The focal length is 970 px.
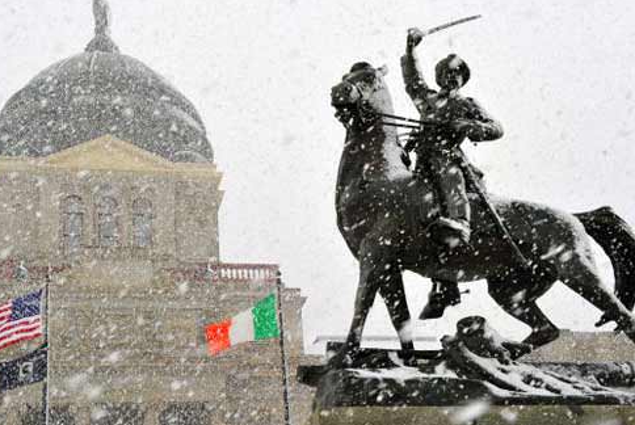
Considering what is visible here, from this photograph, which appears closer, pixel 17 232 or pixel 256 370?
pixel 256 370

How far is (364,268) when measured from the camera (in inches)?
260

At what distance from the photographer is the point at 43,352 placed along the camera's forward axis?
20895 mm

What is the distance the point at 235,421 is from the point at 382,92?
95.0 feet

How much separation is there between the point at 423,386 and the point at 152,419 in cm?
2791

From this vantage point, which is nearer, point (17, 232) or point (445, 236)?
point (445, 236)

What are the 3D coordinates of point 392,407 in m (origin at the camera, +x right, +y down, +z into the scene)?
(0.45, 1.17, 5.87)

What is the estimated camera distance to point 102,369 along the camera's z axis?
107 feet

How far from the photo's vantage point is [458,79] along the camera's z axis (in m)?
7.33

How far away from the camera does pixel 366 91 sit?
696 cm

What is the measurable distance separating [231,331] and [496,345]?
57.6 feet

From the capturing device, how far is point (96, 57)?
50.9 m

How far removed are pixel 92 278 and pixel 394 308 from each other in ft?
103

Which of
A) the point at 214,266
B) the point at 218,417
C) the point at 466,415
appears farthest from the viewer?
the point at 214,266

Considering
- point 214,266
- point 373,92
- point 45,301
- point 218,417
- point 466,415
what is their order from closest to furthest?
point 466,415, point 373,92, point 45,301, point 218,417, point 214,266

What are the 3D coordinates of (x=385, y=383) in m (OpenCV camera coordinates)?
(0.41, 1.05, 5.97)

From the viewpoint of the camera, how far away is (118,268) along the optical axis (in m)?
37.5

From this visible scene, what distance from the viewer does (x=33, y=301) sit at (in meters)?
23.0

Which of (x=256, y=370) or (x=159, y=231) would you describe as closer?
(x=256, y=370)

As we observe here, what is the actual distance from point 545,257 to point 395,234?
1225 millimetres

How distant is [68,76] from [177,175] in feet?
28.4

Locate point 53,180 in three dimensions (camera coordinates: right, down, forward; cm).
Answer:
(-1184, -144, 4334)

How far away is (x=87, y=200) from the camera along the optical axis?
43277mm
